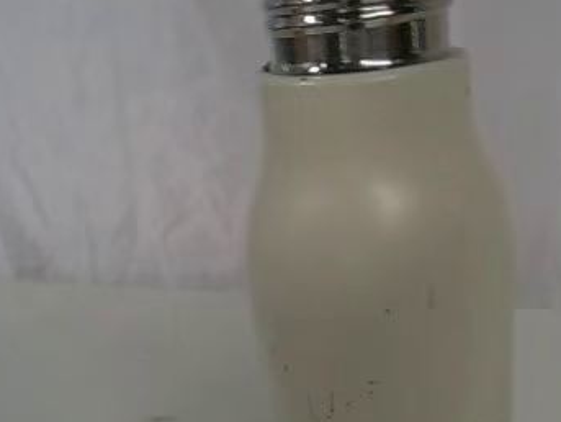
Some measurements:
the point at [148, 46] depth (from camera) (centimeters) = 55.6
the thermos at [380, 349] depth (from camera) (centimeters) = 12.8
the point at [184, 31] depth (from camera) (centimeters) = 53.9
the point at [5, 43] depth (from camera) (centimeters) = 61.1
